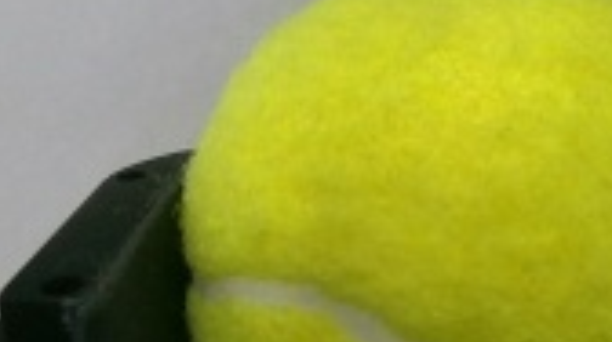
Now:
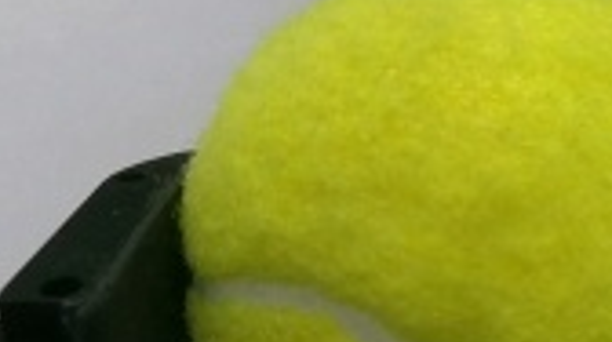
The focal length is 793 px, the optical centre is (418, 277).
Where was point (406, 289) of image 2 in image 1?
moved
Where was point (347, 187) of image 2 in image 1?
moved
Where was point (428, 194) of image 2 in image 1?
moved
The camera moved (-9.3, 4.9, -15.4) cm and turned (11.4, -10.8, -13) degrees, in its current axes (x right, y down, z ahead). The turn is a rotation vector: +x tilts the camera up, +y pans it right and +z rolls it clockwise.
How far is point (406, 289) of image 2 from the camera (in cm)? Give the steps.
Same point in image 1: it moved, so can't triangulate
Depth by eye: about 5.7 cm
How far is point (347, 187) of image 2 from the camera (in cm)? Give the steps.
Same point in image 1: it moved, so can't triangulate
Depth by eye: about 5.8 cm
